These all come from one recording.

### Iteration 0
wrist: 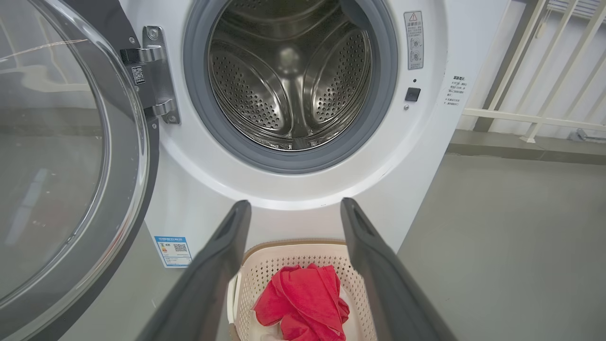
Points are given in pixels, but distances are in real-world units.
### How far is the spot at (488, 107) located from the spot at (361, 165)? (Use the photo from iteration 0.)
Approx. 144.8 centimeters


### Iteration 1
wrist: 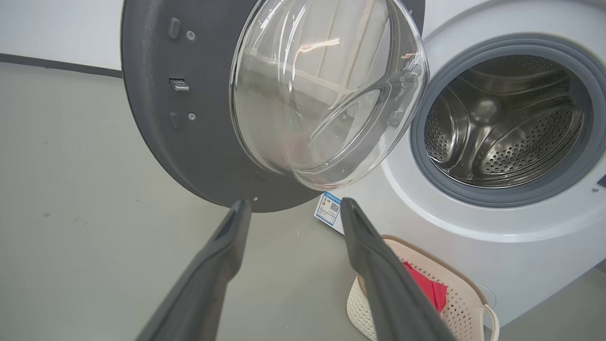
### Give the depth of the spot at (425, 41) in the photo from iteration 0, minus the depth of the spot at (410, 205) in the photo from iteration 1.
-23.2 centimeters

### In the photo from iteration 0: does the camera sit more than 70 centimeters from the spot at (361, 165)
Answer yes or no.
No


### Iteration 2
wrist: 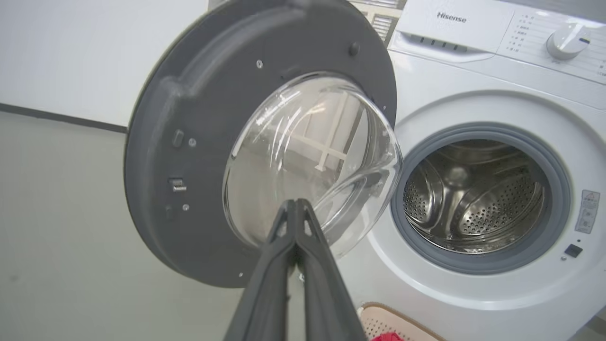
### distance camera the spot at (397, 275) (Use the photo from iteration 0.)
Approx. 6.2 centimeters


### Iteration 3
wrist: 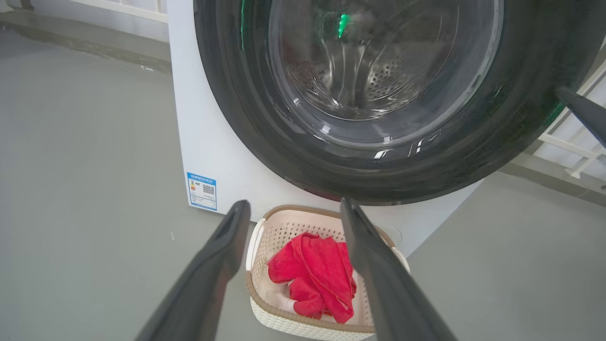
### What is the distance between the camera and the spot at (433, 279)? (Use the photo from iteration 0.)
Approx. 60.5 centimeters

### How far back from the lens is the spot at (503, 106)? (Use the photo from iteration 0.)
Approx. 139.5 centimeters

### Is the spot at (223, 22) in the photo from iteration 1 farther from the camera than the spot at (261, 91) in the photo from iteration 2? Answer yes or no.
No

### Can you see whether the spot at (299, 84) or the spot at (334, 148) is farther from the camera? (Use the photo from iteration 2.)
The spot at (334, 148)

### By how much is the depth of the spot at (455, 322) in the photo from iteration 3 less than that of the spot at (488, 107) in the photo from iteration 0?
88.1 centimeters

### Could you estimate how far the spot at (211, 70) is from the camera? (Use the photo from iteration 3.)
Approx. 33.2 centimeters

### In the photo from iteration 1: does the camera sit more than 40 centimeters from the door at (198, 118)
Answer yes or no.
No

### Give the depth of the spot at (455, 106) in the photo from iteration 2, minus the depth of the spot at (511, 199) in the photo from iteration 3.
-56.8 centimeters

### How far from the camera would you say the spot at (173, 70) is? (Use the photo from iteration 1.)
Approx. 20.1 centimeters

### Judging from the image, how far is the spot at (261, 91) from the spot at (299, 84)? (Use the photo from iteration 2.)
Approx. 5.0 centimeters

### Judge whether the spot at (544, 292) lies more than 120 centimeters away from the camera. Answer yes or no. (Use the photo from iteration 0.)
No

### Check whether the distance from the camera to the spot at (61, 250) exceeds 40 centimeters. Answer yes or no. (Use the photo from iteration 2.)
Yes

